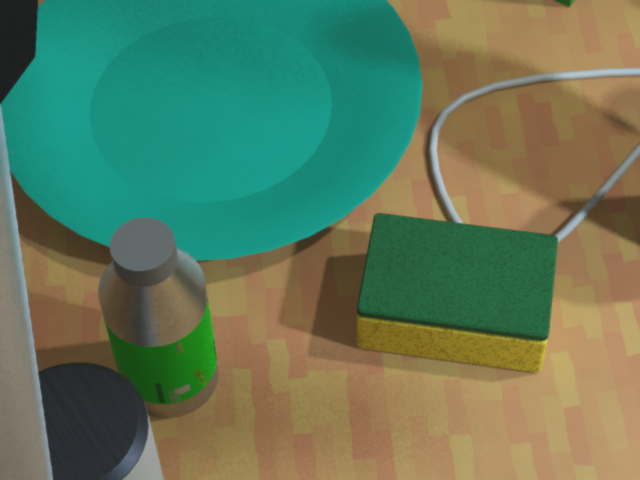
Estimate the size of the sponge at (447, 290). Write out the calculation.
Physical size ≈ 9.7 cm
Endpoints: (362, 280), (551, 304)
Size in pixels = √((551 − 362)² + (304 − 280)²) = 191 px
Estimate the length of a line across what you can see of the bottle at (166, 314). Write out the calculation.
Physical size ≈ 5.0 cm
Endpoints: (107, 330), (208, 304)
Size in pixels = √((208 − 107)² + (330 − 304)²) = 104 px
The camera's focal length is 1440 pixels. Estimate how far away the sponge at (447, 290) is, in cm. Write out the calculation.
Depth = focal length × physical size ÷ size in pixels = 1440 × 9.7 ÷ 191 = 73.1 cm
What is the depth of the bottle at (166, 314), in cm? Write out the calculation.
Depth = focal length × physical size ÷ size in pixels = 1440 × 5.0 ÷ 104 = 69.2 cm
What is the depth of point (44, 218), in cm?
82.1
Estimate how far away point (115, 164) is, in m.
0.837
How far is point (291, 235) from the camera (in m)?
0.784
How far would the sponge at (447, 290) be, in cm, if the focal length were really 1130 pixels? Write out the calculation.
Depth = focal length × physical size ÷ size in pixels = 1130 × 9.7 ÷ 191 = 57.4 cm
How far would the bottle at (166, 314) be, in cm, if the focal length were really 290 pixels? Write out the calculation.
Depth = focal length × physical size ÷ size in pixels = 290 × 5.0 ÷ 104 = 13.9 cm
